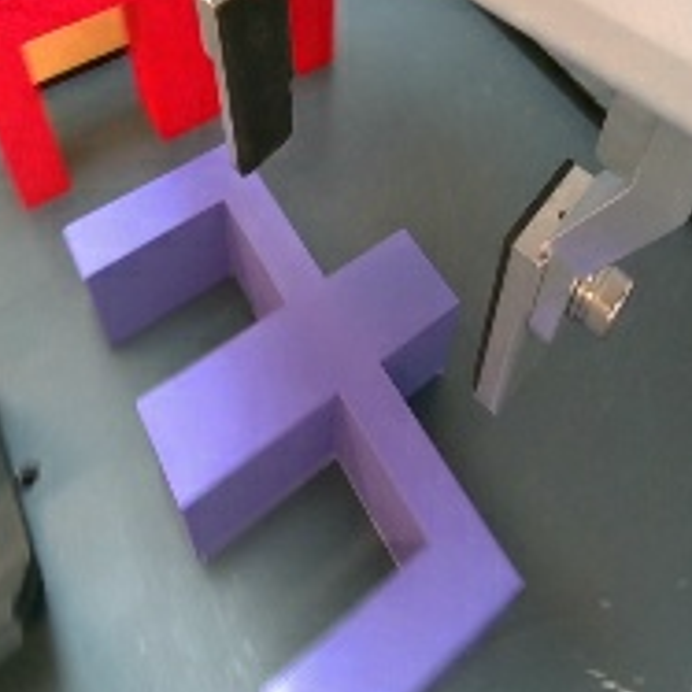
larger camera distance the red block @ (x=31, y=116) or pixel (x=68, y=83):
pixel (x=68, y=83)
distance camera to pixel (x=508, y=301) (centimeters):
11.9
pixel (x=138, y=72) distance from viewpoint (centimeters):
25.8
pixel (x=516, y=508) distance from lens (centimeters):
19.1
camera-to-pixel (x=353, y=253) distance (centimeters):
23.8
